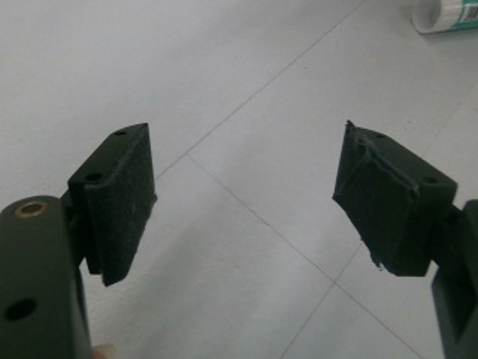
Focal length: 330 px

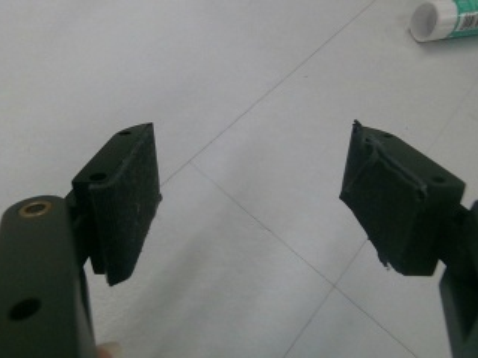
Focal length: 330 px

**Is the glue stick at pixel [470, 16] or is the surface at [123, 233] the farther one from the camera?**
The glue stick at pixel [470, 16].

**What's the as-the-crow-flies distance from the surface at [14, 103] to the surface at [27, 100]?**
0.007 m.

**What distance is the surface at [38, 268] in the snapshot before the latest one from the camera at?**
0.059 m.

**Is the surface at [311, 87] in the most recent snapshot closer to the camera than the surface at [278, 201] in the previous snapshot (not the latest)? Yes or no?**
No.

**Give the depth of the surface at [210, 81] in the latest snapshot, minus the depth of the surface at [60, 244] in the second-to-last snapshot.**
0.130 m.

